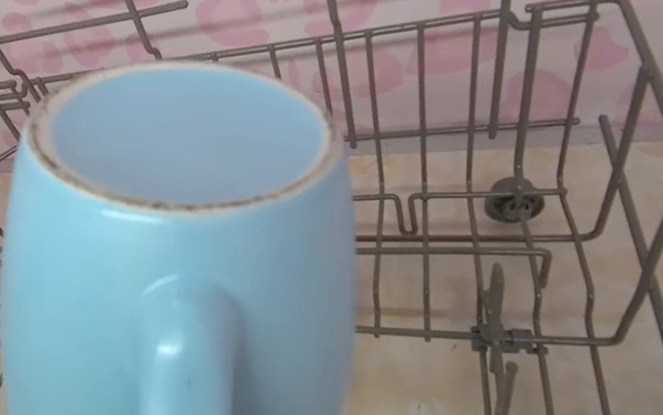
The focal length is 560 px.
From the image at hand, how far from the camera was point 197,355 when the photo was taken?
0.248 feet

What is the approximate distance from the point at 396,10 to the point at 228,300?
419 millimetres

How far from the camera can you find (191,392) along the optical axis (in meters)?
0.074

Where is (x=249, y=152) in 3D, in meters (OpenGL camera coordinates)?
(-0.016, 0.009, -0.102)

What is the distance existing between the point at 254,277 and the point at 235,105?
4.0 centimetres

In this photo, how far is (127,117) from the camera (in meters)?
0.104

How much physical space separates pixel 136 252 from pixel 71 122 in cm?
3.5

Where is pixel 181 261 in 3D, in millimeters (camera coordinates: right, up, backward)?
(-22, -7, -79)

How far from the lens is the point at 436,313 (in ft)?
1.369

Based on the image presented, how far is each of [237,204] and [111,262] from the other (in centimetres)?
2.1

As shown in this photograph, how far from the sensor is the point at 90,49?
1.637 ft

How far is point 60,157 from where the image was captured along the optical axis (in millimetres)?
86

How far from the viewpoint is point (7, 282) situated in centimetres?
8.9

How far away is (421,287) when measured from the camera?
43.0cm

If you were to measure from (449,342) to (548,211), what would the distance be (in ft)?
0.414

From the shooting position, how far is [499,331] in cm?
35.4

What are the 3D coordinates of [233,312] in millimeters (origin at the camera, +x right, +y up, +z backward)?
(-15, -15, -83)
